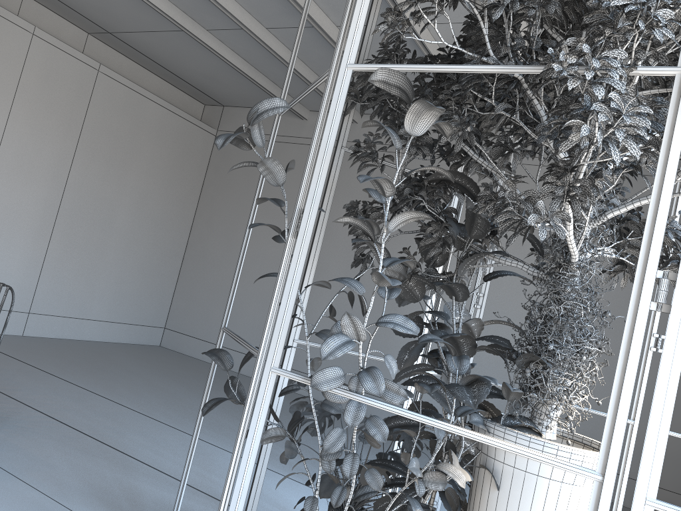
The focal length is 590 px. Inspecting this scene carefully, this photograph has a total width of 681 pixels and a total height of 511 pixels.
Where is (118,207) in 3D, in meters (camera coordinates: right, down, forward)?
(-3.34, -0.72, 8.87)

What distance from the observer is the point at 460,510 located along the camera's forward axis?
250 centimetres

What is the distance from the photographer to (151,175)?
30.5ft

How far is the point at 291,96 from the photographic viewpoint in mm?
9030

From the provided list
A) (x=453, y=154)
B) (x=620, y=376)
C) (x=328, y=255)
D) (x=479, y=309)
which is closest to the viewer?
(x=620, y=376)

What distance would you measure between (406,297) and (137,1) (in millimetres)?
5873

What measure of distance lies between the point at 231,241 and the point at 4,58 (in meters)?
4.09

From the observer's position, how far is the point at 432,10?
5606mm

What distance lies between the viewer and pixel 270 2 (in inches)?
245

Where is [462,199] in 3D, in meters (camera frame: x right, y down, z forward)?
(0.66, -0.30, 3.17)

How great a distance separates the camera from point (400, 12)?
2.23 meters

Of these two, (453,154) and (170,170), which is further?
(170,170)

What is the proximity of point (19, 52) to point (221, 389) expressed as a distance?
4856 millimetres

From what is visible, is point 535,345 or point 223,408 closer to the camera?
point 535,345

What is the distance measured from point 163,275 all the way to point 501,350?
8068 mm

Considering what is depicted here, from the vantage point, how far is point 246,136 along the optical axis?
2.26m

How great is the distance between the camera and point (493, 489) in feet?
7.68

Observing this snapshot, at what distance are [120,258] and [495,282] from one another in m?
5.59

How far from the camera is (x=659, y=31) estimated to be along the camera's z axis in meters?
1.57

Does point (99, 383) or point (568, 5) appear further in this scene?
point (99, 383)

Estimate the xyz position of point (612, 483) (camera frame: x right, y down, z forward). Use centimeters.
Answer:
(69, 58, 150)

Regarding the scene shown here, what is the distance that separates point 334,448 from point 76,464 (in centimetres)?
253

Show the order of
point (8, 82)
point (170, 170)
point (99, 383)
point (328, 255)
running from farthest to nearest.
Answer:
point (170, 170)
point (328, 255)
point (8, 82)
point (99, 383)
